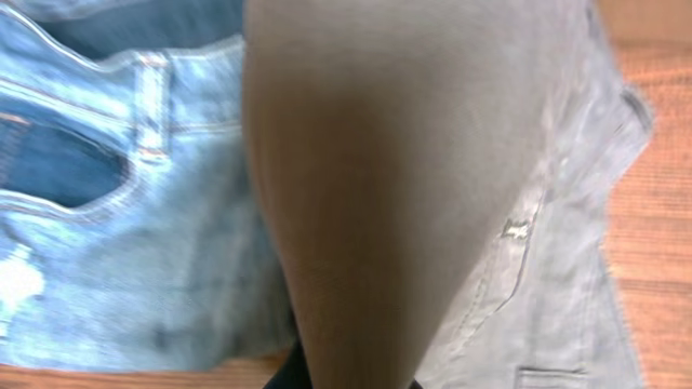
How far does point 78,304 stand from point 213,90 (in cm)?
13.1

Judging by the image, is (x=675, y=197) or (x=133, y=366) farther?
(x=675, y=197)

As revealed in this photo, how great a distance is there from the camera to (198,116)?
175 mm

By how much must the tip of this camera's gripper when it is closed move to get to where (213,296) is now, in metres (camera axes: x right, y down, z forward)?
(-0.070, 0.020, 0.090)

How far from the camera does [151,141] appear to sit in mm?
176

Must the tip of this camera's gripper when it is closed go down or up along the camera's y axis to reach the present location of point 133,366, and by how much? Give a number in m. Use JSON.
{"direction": "down", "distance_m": 0.058}

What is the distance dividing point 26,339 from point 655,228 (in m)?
0.379

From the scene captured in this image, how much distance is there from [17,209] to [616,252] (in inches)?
14.08

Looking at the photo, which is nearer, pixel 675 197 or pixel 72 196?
pixel 72 196

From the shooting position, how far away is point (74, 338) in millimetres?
178

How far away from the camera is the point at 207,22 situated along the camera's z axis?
0.173 metres

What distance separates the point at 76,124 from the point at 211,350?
14.0cm

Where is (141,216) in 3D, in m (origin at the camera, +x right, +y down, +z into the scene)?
(-0.109, 0.011, 0.184)

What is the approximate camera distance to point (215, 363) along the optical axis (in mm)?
197

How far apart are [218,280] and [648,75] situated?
32.0 cm

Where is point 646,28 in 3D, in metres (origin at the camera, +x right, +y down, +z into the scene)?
(0.195, -0.109, 0.227)

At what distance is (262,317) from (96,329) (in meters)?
0.084

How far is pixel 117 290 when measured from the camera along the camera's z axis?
182mm

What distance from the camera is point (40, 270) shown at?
178 millimetres

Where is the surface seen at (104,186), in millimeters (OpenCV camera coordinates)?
(-131, -5, 187)

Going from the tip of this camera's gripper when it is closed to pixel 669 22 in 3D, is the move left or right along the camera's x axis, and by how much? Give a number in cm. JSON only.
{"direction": "right", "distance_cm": 20.3}

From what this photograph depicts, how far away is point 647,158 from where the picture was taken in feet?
0.794

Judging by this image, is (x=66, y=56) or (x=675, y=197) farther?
(x=675, y=197)

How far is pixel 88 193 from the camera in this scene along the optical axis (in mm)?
187

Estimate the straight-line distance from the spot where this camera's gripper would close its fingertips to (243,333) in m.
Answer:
0.121
